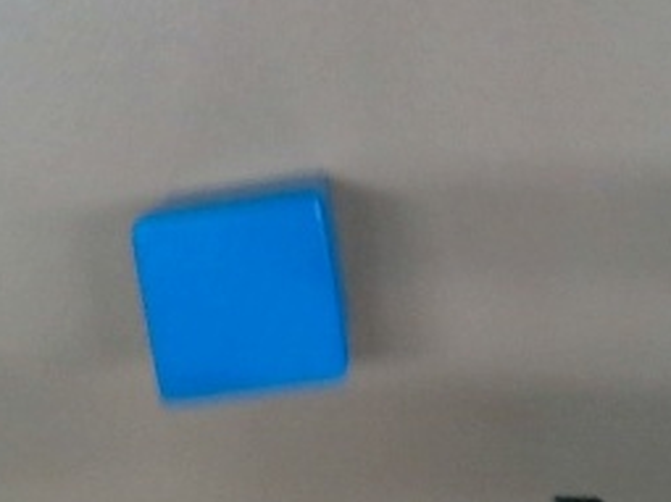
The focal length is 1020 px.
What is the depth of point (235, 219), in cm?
25.4
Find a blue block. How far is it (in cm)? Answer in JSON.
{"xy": [238, 272], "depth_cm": 25.5}
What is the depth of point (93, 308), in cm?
30.6
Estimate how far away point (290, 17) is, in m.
0.295
